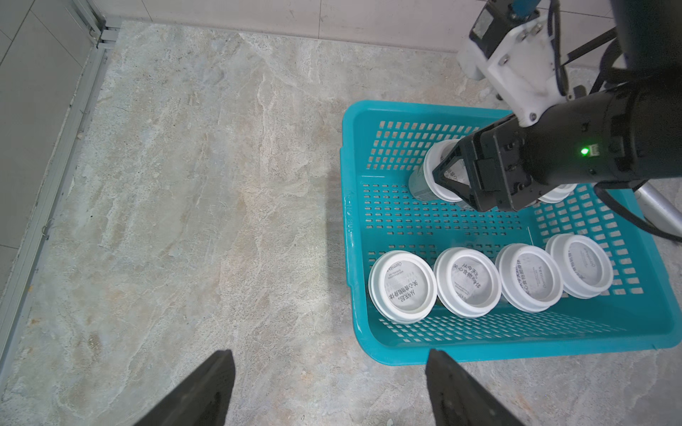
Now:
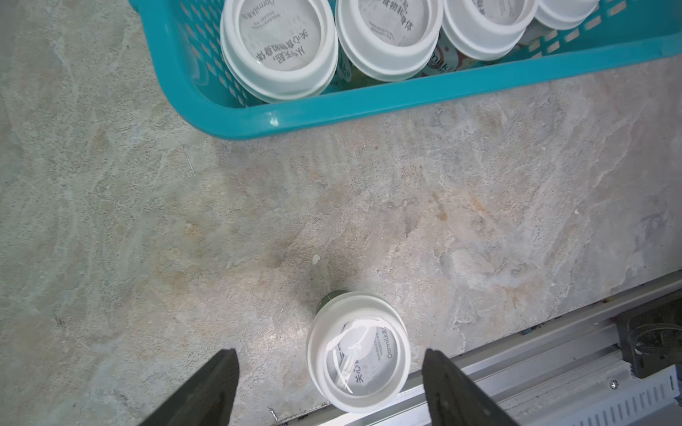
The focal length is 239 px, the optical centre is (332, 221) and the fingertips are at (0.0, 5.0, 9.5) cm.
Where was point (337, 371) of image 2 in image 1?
out of view
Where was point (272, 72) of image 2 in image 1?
[397, 308]
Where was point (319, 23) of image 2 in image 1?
[427, 281]
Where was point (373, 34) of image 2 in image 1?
[456, 293]
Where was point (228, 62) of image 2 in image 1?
[373, 296]
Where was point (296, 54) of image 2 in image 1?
[410, 295]
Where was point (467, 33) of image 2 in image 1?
[517, 299]
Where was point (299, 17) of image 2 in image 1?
[413, 273]
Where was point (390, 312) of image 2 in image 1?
out of view
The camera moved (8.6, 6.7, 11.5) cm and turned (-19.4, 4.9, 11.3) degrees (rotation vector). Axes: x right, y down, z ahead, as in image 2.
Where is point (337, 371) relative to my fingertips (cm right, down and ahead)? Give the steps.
Match in image 1: out of view, so can't triangulate
Estimated depth ≈ 14.5 cm
Right of the camera ≈ 0.3 cm
Down from the camera ≈ 8.5 cm
Offset = (right, down, depth) − fingertips = (0.3, 8.5, 14.5) − (0.0, 5.0, 9.5) = (0.3, 3.5, 5.0) cm
Would the fingertips close on that exact spot? no
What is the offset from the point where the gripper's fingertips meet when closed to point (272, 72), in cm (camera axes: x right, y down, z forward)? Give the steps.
Match in image 1: (397, 308)
Lens distortion: small, but non-square pixels can throw off triangulation
Estimated depth ≈ 13.7 cm
Right of the camera ≈ -3.4 cm
Down from the camera ≈ -8.0 cm
Offset = (right, down, depth) − fingertips = (-3.4, -8.0, 13.7) − (0.0, 5.0, 9.5) = (-3.4, -13.0, 4.2) cm
Would the fingertips close on that exact spot? no
